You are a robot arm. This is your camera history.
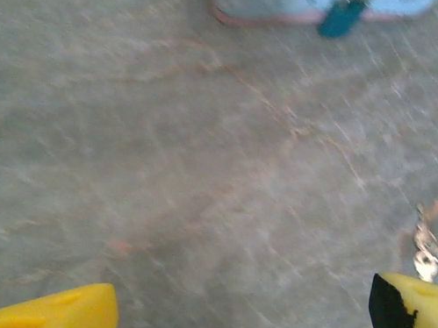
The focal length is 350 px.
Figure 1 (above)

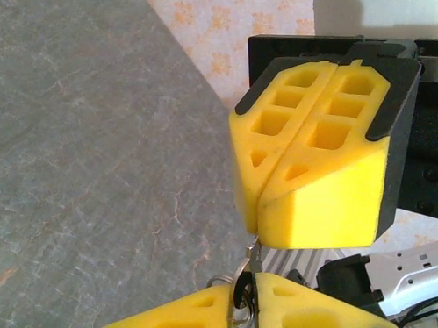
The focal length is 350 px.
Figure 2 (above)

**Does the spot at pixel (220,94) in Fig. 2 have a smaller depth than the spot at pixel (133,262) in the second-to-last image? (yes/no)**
No

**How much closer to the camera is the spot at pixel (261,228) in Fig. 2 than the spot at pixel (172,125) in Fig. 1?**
12 centimetres

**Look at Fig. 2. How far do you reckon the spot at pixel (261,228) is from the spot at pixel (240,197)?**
1 centimetre

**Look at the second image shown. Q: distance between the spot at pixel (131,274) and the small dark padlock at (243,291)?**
31 centimetres

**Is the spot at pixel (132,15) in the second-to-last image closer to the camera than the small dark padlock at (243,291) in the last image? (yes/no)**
No

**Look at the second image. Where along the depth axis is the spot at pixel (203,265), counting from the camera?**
44 centimetres

